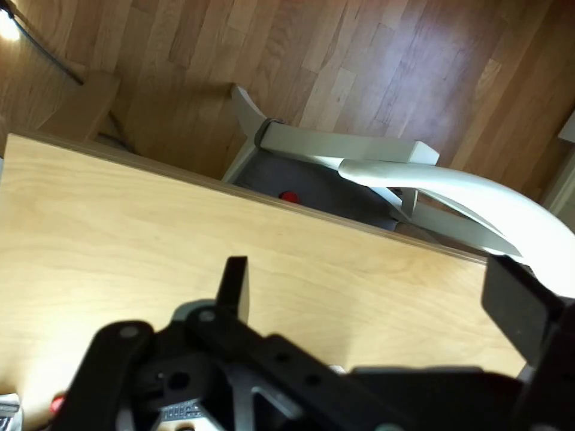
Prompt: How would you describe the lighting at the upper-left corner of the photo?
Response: A bright light glows at the upper-left corner and illuminates the surrounding area.

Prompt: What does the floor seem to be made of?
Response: Wooden planks

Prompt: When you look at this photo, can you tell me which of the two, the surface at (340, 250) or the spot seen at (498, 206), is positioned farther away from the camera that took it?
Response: The surface at (340, 250).

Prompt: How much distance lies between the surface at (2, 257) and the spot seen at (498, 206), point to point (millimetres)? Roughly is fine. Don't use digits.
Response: Five hundred forty-seven millimetres.

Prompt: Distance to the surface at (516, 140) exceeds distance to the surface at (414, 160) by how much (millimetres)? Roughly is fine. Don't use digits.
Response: One thousand one hundred twenty-two millimetres.

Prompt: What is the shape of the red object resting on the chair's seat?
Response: The red object appears rounded.

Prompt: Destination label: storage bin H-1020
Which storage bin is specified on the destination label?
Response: H-1020

